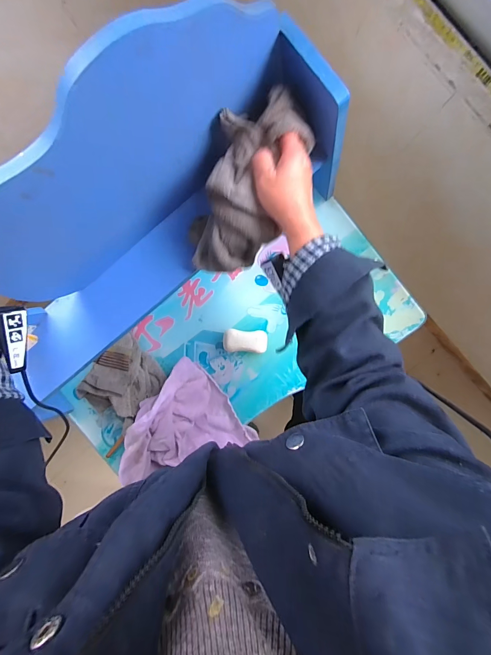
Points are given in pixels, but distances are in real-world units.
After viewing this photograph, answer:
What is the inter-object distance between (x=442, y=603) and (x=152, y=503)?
164 millimetres

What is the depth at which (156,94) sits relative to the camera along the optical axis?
13.42 inches

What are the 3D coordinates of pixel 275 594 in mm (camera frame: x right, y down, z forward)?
(16, 141, 176)

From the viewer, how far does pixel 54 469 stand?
126.8 centimetres

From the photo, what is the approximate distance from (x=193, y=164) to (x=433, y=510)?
0.451 metres

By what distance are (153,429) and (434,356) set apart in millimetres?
1014

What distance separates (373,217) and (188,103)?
61.6 centimetres

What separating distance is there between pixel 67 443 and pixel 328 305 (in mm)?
1306

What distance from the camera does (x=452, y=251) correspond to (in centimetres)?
72.7

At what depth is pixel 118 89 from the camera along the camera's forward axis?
0.307m

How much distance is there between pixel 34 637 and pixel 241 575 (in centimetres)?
10.7

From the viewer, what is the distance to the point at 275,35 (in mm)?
352

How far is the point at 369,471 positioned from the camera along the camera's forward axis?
8.26 inches

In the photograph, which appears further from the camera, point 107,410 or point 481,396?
point 481,396

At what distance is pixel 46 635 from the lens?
148 mm

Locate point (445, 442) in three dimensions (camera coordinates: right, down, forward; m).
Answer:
(0.153, 0.088, 0.255)

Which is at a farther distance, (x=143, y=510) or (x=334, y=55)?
(x=334, y=55)

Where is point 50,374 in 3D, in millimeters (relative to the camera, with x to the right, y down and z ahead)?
(-315, 76, 538)

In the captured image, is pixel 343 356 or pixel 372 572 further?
pixel 343 356

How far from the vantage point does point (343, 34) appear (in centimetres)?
51.5

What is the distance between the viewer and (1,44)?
585mm

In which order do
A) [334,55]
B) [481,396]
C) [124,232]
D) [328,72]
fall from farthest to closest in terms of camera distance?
1. [481,396]
2. [334,55]
3. [124,232]
4. [328,72]

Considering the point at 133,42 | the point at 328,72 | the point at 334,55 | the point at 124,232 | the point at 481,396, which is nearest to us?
the point at 133,42
